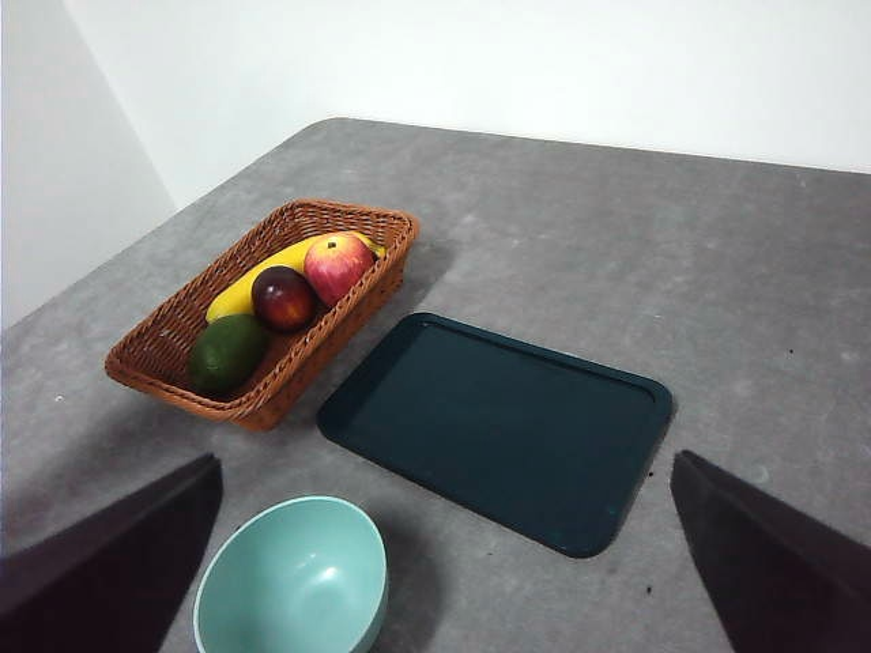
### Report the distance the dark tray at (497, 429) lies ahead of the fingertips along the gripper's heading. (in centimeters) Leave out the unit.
32.3

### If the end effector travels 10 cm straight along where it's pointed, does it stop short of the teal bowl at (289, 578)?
Yep.

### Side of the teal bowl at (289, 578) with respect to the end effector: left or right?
left

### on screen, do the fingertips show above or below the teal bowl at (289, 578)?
Above.

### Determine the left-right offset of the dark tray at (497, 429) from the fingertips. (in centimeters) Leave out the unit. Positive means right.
4.0

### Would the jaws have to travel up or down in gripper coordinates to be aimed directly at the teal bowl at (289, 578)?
down

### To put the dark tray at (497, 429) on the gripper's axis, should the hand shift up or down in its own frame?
down

